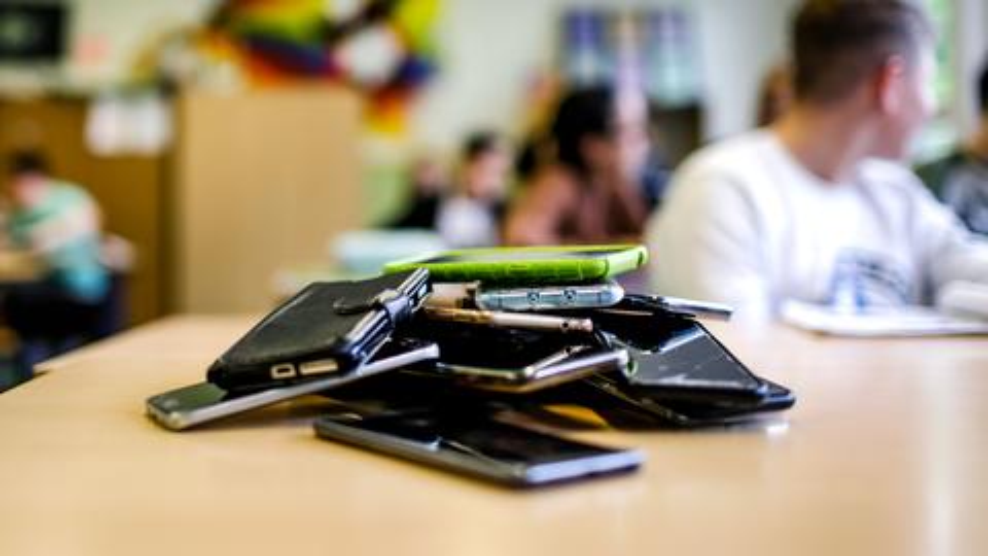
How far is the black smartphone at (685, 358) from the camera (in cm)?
66.1
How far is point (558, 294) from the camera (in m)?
0.699
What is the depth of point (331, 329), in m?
0.639
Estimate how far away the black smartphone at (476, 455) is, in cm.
54.9
